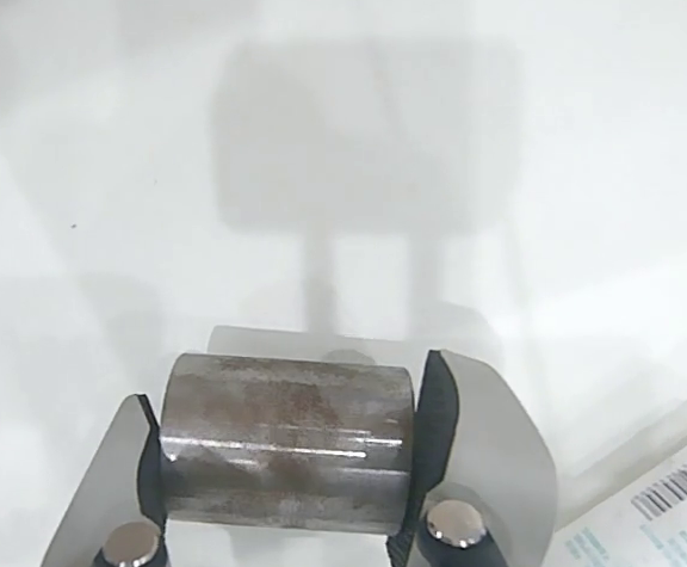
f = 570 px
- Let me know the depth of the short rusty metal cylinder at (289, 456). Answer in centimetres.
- 10.5 centimetres
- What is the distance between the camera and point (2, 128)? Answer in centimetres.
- 14.6 centimetres
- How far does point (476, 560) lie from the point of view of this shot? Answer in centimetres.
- 7.6 centimetres
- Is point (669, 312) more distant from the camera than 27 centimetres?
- no
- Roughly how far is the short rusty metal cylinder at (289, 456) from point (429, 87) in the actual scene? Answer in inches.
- 3.5 inches
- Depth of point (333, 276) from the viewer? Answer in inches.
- 5.7 inches
